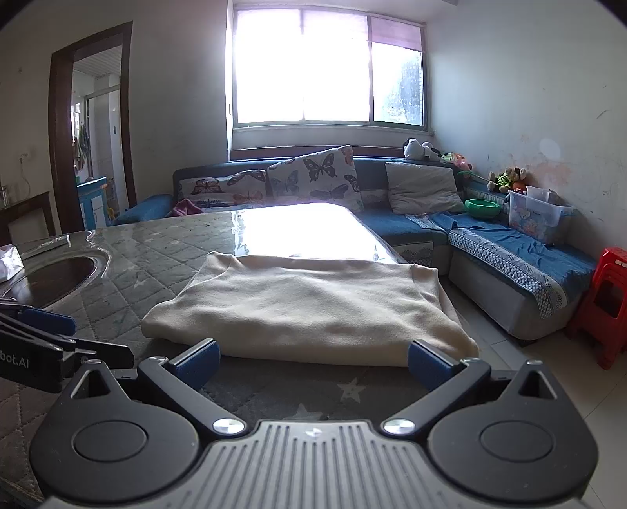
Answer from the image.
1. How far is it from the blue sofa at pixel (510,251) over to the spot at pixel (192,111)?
2.21 m.
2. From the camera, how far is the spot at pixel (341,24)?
2.12 m.
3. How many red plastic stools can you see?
Just one.
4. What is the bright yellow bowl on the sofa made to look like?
The bowl is green, not yellow.
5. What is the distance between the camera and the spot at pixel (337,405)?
0.17 m.
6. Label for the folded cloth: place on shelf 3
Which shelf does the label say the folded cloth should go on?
The label says it should go on shelf 3.
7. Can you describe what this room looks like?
It looks like a living room with a bright window above a corner sofa, and a doorway on the left leading to another room. In front, a folded cream cloth lies on a table with a grey quilted-pattern cover, with a dark gripper reaching toward it. Soft toys and a clear plastic bin sit at the right end of the sofa.
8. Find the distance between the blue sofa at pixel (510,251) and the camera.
1.22 m.
